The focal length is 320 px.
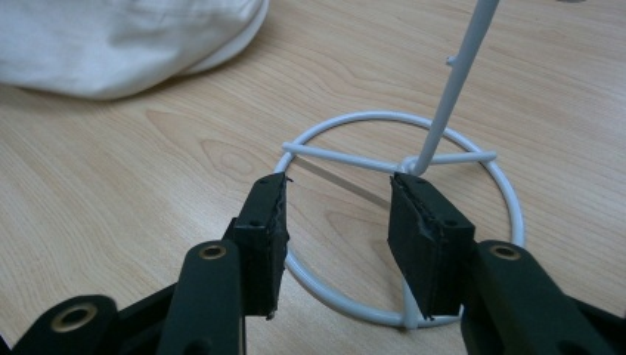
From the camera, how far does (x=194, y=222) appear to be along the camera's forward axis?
170mm

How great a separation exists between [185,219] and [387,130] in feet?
0.443

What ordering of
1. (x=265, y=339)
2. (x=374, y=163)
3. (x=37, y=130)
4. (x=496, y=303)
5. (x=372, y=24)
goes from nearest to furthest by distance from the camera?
(x=496, y=303) < (x=265, y=339) < (x=374, y=163) < (x=37, y=130) < (x=372, y=24)

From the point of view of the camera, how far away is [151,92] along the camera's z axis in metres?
0.241

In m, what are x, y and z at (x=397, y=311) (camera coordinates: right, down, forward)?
(0.038, 0.059, 0.141)

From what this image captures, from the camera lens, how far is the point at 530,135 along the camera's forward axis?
0.208 meters

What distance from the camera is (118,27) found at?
8.76 inches

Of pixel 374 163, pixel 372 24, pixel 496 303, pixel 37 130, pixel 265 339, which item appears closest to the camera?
pixel 496 303

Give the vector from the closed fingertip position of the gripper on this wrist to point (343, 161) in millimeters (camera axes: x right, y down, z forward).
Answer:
(10, -16, 81)

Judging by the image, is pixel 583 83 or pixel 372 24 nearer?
pixel 583 83

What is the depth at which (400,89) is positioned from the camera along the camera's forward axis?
0.786 ft

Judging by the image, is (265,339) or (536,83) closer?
(265,339)

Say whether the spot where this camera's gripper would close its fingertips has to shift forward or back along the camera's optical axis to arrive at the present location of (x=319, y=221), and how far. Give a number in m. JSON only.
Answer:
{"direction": "forward", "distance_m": 0.057}

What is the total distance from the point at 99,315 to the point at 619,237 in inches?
8.66

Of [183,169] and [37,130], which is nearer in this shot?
[183,169]

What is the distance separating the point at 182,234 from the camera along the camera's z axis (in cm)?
16.6

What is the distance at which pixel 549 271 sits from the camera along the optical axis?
0.495 ft

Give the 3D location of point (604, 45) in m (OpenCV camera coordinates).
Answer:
(0.251, -0.113, 0.274)

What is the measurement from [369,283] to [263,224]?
92 millimetres

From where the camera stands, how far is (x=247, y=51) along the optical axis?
0.906 feet

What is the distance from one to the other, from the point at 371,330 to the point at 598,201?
0.482 feet

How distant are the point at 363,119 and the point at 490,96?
9.8 centimetres

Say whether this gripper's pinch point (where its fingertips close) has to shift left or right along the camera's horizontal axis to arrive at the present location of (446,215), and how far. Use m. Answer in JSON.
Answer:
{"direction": "right", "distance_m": 0.023}

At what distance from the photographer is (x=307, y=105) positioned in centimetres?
22.9

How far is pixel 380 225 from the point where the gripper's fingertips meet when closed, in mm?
64

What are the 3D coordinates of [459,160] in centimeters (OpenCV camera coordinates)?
(8.7, -1.0, 18.8)

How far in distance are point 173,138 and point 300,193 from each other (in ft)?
0.314
